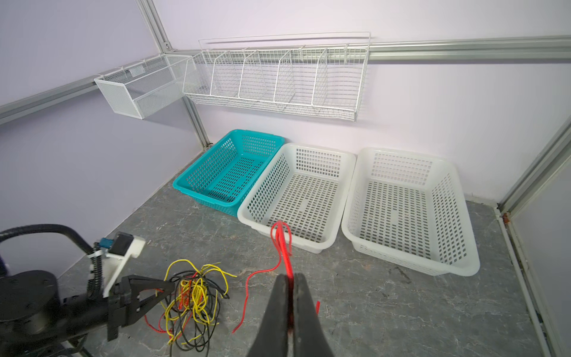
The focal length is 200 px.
Operator: How far is the surface at (367,314) from me, looking through this camera, in cm? No need to be exact. Number only.
Robot: 43
Operator: How far is the surface at (303,198) from me, looking through this camera, in cm? No need to be exact. Number only.
Robot: 67
Operator: How far is the surface at (402,119) from me, looking through this camera, in cm? No need to be exact. Number only.
Robot: 59
Operator: How far is the surface at (464,292) from me, looking through this camera, in cm? No need to be exact. Number only.
Robot: 44
Operator: How far is the surface at (271,257) from me, looking through this camera, in cm? No need to be exact. Number only.
Robot: 55
